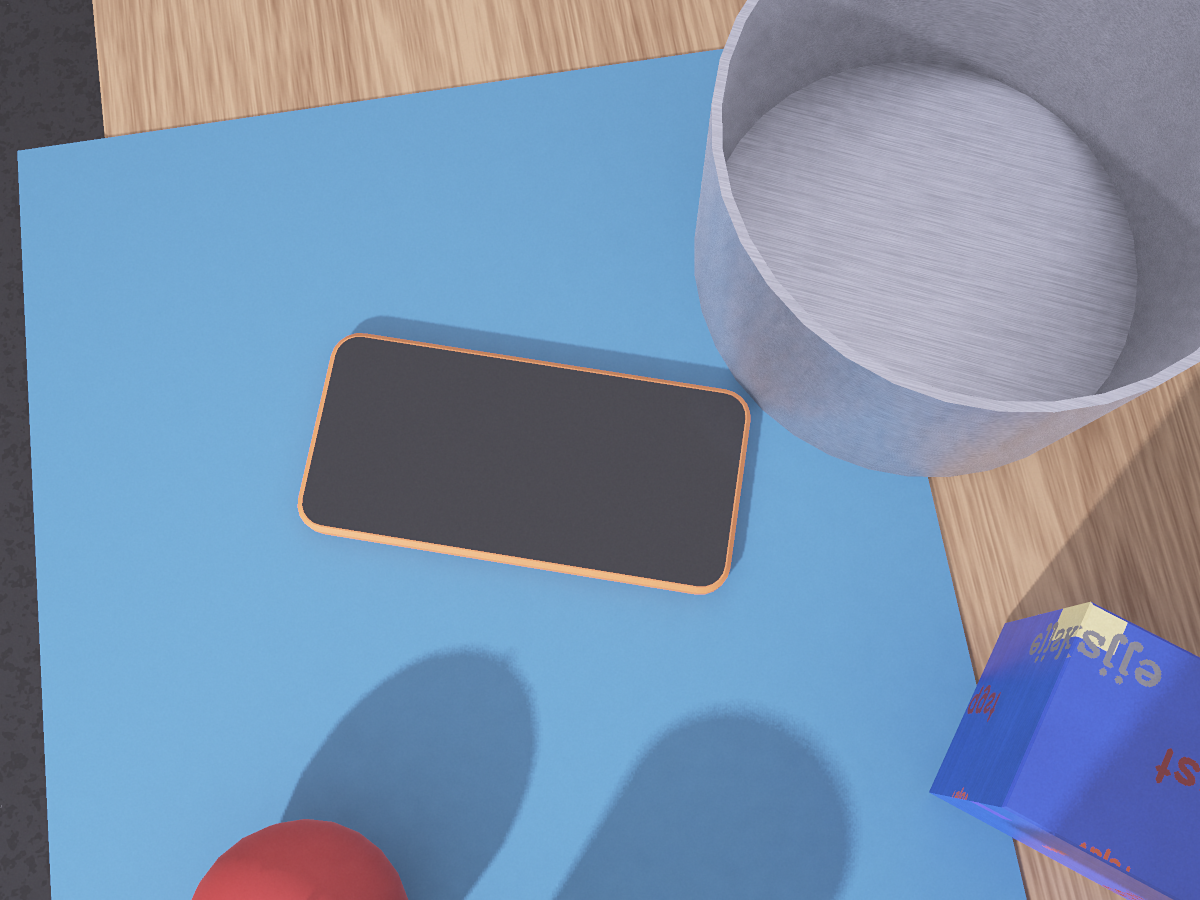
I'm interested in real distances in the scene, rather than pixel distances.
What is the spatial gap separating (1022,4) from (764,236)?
117mm

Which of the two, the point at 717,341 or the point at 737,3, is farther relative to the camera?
the point at 737,3

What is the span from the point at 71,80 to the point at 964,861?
3.638ft

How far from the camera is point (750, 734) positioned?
0.382 m

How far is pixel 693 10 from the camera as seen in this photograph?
1.470ft

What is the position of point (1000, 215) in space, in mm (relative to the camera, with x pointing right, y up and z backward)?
(148, 87, -422)

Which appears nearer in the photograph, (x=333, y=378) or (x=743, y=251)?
(x=743, y=251)

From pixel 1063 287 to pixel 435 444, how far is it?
23.4 centimetres

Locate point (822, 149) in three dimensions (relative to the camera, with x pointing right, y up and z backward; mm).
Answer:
(84, 113, -428)

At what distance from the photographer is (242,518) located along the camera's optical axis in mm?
399

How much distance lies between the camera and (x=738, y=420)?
1.309 feet

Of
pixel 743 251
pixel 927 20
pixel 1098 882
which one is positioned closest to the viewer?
pixel 743 251

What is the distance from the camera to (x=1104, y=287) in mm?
415

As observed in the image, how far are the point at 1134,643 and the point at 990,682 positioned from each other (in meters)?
0.062

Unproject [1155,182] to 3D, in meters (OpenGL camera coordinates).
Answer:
(0.195, 0.094, -0.400)

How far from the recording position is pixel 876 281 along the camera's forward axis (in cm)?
41.5

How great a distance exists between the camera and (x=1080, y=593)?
0.394 metres

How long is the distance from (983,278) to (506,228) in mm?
176

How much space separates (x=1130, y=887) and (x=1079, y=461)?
5.71 inches

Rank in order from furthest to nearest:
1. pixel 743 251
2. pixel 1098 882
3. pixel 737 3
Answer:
pixel 737 3 > pixel 1098 882 > pixel 743 251

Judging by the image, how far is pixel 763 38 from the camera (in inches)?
14.59

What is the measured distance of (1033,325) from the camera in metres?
0.411
